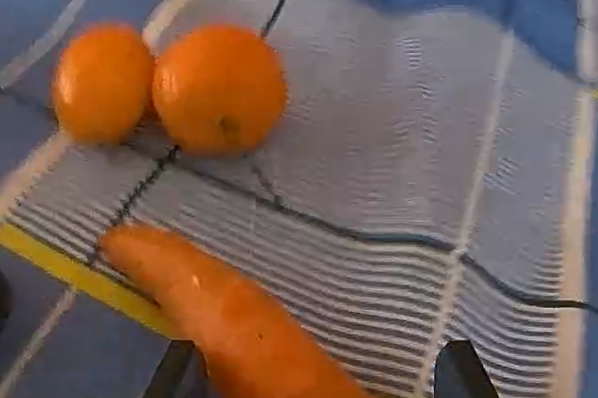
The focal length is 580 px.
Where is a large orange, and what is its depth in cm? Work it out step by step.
Location: (218, 86)
Edge pixels: (153, 96), (285, 82)
Size in the image = √((285 - 153)² + (96 - 82)²) = 133 px
Actual size ≈ 3.9 cm
Distance from the camera = focal length × actual size / size in the image = 580 × 3.9 / 133 = 17.0 cm
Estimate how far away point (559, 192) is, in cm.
18.5
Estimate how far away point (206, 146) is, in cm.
17.1
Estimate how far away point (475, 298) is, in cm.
15.8
